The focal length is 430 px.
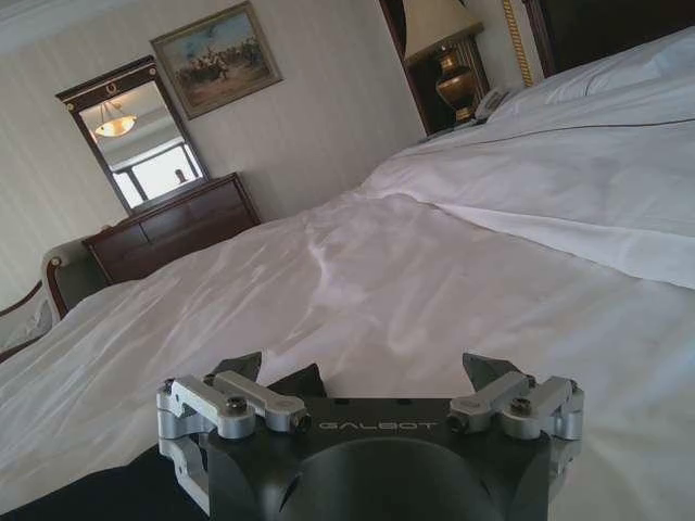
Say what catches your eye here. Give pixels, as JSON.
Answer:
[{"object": "black shirt", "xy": [66, 494]}]

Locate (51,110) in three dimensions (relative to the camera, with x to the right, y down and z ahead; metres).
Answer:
(-2.156, -1.144, 3.111)

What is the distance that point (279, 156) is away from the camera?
3451mm

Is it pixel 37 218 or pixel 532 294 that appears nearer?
pixel 532 294

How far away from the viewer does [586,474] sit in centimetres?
20.4

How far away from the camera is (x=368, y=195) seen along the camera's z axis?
4.307 feet

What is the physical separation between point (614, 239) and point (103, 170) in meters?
3.581

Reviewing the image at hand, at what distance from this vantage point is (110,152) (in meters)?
3.206

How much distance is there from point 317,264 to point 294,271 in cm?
4.3

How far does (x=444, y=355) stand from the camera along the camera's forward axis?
1.109ft

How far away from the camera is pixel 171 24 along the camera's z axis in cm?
312.1

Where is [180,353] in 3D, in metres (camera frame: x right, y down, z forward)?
(-0.226, 0.124, 0.591)

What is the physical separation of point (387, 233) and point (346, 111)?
2997mm

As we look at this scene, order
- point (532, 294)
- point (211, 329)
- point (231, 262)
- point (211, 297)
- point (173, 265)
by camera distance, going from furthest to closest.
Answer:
point (173, 265) > point (231, 262) > point (211, 297) > point (211, 329) > point (532, 294)

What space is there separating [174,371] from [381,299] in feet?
0.904

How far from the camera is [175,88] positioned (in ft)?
10.537

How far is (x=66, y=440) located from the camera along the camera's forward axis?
454 millimetres

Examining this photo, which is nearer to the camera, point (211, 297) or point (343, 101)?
point (211, 297)
